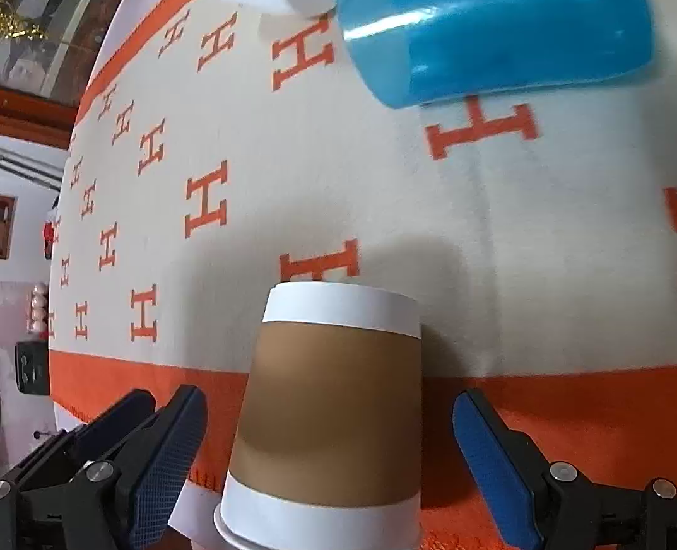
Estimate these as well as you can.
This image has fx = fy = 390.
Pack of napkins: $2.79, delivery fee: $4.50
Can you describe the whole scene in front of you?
A brown and white paper cup stands upside down between my open gripper jaws, on a pale cloth with orange H shapes and an orange border. A shiny translucent blue object lies farther back on the cloth. Part of a cluttered room shows along the left edge.

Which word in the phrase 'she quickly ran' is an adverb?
The adverb is 'quickly', because it describes how she ran.

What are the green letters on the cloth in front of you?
The letters on the cloth are orange rather than green, and they are H shapes.

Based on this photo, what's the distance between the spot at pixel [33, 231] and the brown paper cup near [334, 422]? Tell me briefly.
About 1.772 m, straight-line.

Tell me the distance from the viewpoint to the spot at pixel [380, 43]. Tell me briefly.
That's 0.114 m.

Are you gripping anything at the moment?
No, nothing is gripped.

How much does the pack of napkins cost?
The pack of napkins costs $2.79.

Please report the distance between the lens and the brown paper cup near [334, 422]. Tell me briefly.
Maybe 0.102 m.

